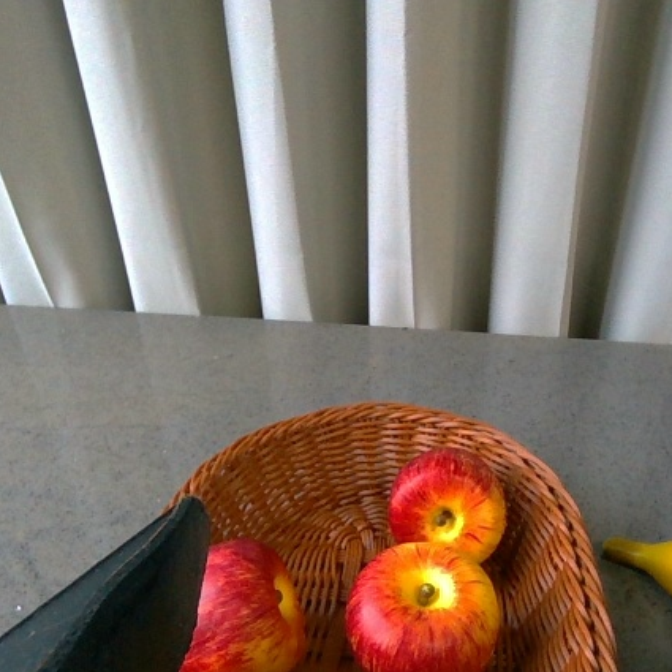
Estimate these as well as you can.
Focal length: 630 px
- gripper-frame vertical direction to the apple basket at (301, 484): down
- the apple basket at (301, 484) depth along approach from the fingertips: 10.1 inches
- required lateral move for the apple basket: left
